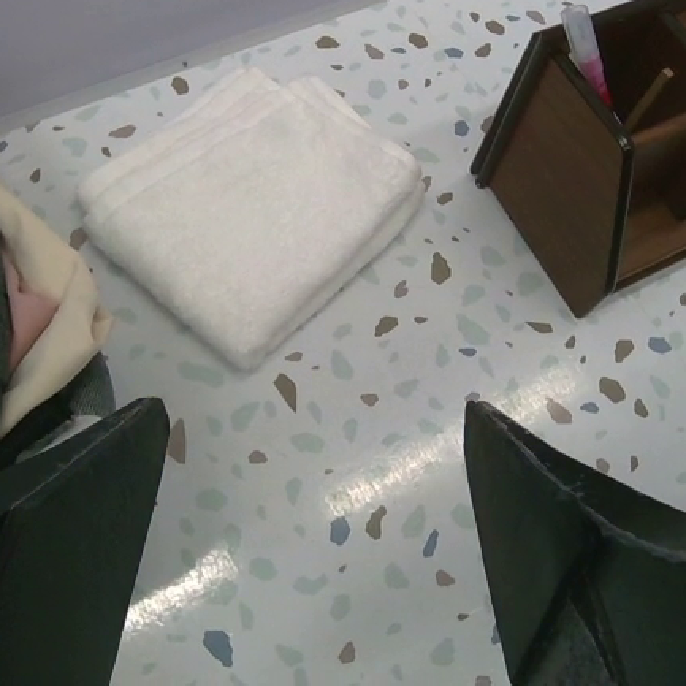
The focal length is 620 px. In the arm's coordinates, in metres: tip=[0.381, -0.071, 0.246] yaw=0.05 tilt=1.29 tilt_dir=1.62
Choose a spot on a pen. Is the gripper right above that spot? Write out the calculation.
Pen: at (585, 53)
Where the gripper would land: (327, 527)
Offset right in the picture: about 0.135 m
Offset up in the picture: about 0.218 m
Picture right, in the arm's axes = (cos(yaw), sin(yaw)) = (cos(0.05), sin(0.05)) = (0.999, 0.050)
Picture up, in the arm's axes = (-sin(yaw), cos(yaw)) = (-0.050, 0.999)
Move = offset right * picture right + offset up * picture up = 0.135 * (0.999, 0.050) + 0.218 * (-0.050, 0.999) = (0.124, 0.225) m
Target = tip + move = (0.381, -0.071) + (0.124, 0.225) = (0.505, 0.154) m
Distance to move = sqrt(0.124^2 + 0.225^2) = 0.257 m
Lined up (within 0.02 m)? 0.257 >= 0.02, so no
